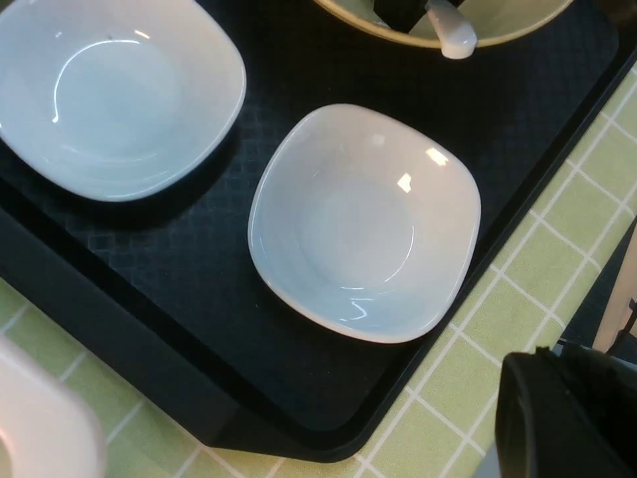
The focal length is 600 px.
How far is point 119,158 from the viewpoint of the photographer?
1.099 ft

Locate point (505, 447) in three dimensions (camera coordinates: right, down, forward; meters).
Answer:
(0.035, 0.039, 0.110)

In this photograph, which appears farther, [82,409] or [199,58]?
[199,58]

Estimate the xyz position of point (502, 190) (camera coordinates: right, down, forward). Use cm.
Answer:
(11.9, -3.1, 38.5)

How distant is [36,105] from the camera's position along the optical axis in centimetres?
32.7

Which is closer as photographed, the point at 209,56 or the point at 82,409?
the point at 82,409

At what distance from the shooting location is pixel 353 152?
1.167ft

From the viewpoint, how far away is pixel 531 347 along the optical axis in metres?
0.369

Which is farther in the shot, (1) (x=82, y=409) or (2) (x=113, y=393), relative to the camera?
(2) (x=113, y=393)

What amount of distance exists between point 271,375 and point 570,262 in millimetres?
206

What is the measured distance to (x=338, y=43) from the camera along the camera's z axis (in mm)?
386

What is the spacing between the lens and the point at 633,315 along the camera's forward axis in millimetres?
400

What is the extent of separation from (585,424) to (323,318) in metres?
0.240

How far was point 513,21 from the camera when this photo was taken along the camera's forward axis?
338mm

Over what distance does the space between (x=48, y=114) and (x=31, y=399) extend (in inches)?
7.74

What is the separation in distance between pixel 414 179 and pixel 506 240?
0.244 ft

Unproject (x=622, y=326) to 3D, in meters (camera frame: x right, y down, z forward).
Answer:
(0.202, 0.058, 0.396)

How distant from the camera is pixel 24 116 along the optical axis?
0.321m

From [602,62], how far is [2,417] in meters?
0.420

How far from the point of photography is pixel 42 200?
33.0 cm

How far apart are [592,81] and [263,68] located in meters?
0.229
